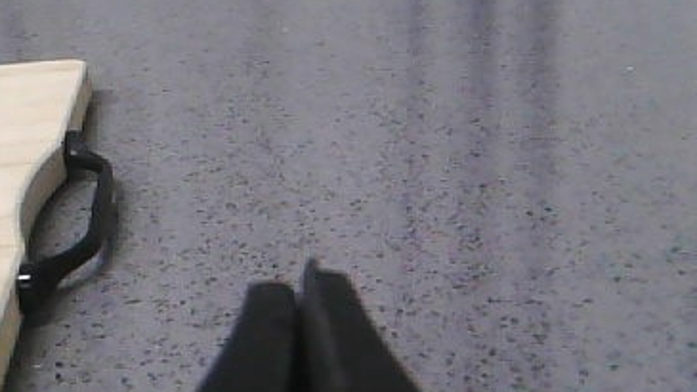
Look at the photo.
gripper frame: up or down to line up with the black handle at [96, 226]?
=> Move down.
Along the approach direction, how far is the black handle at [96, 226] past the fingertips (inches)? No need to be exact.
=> 7 in ahead.
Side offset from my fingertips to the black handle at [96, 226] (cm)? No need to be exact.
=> 7 cm to the left, roughly.
